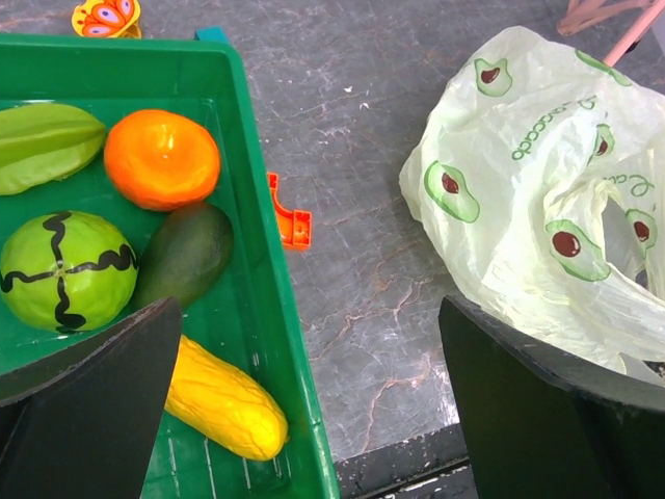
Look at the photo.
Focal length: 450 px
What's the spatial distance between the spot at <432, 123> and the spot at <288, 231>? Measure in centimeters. About 15.3 centimeters.
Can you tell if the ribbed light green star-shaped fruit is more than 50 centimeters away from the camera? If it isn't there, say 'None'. No
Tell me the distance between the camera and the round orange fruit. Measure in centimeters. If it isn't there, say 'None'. The depth is 32.1 centimeters.
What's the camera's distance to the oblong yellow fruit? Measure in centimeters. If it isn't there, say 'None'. Somewhere near 29.6 centimeters.
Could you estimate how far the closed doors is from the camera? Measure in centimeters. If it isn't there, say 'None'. None
